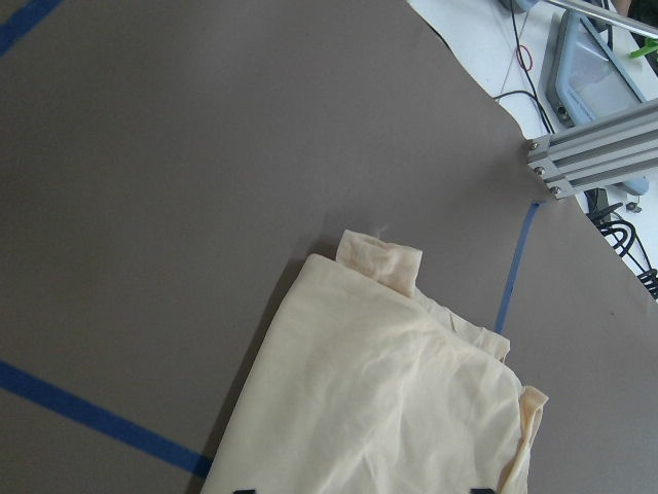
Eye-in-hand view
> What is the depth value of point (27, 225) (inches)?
8.9 in
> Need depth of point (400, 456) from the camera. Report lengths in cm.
32.9 cm
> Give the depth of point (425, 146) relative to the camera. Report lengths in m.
0.406 m
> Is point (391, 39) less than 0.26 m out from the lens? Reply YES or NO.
NO
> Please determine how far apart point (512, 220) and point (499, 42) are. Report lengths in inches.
14.7 in
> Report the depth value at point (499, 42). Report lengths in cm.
70.3 cm
